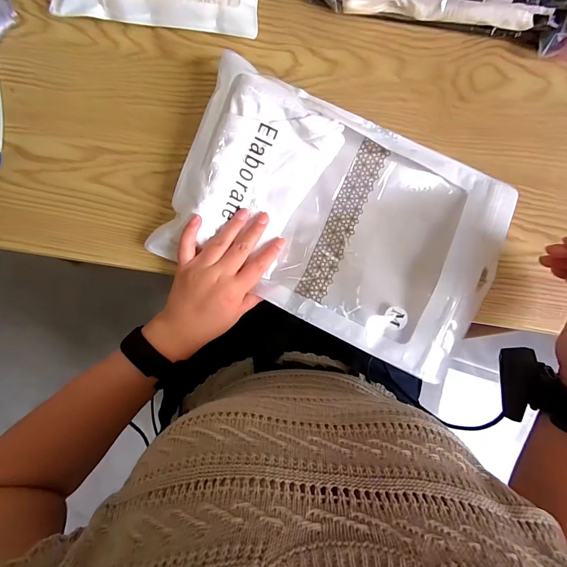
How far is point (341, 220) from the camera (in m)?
0.332
